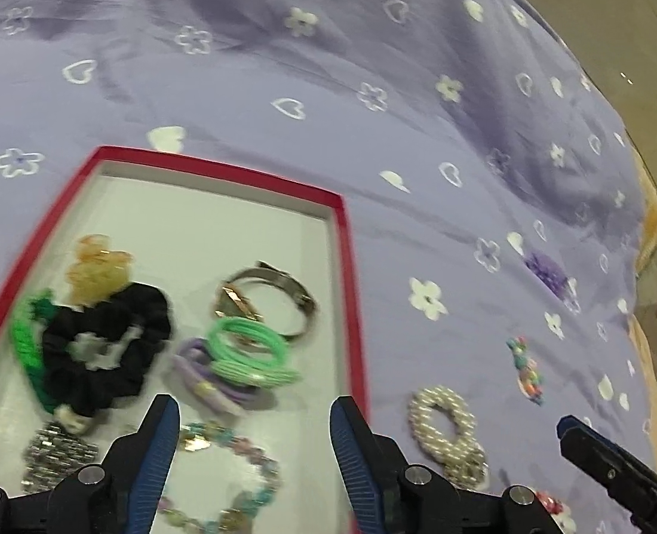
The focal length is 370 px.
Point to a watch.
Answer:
(265, 300)

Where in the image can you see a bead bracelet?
(223, 479)

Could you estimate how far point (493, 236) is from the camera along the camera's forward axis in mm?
482

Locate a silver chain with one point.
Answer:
(53, 453)

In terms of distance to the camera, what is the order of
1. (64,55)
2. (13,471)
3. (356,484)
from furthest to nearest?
(64,55) > (13,471) > (356,484)

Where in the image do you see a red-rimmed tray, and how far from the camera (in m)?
[349, 300], 0.247 m

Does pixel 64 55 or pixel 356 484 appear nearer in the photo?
pixel 356 484

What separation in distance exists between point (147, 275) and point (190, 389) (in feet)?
0.283

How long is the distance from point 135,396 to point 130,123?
0.269 m

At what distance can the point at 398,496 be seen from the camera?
0.236ft

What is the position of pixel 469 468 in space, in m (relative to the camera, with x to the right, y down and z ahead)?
(0.109, 0.138, 0.225)

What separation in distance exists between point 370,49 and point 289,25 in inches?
4.78

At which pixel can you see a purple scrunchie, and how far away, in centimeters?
[546, 267], 46.5 centimeters

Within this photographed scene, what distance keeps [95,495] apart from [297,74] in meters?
0.479

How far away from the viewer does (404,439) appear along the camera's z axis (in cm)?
22.1

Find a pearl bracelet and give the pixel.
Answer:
[447,432]

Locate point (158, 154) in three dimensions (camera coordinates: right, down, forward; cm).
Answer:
(-13.5, -9.7, 27.2)

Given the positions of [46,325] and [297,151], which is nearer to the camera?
[46,325]

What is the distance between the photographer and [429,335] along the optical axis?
29.8cm

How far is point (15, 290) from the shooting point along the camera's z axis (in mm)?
157

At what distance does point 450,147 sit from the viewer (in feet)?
1.728

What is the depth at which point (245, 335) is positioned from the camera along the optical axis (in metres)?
0.199

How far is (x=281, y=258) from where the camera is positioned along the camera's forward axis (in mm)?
278
